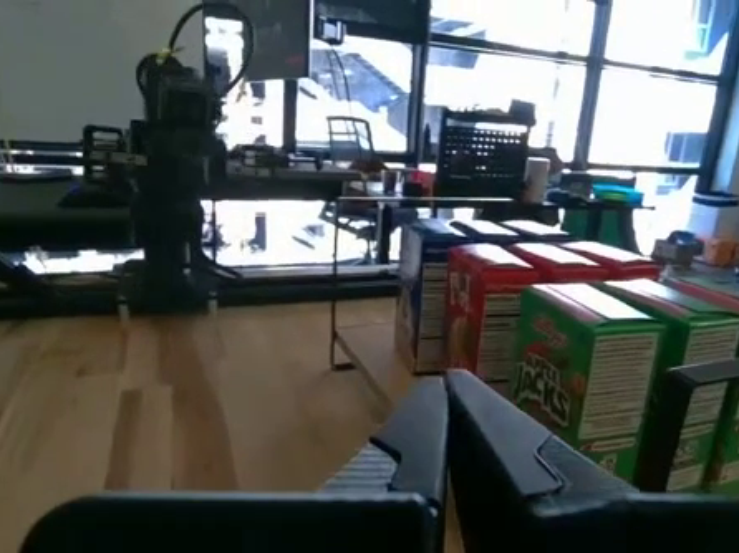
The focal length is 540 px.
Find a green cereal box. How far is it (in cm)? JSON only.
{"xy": [589, 340], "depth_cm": 26.5}
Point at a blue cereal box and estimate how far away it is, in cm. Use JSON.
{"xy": [429, 237], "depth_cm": 43.4}
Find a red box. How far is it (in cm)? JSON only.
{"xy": [489, 274], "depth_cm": 34.8}
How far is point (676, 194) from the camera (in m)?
4.759
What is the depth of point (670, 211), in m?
4.790
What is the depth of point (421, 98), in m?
3.935
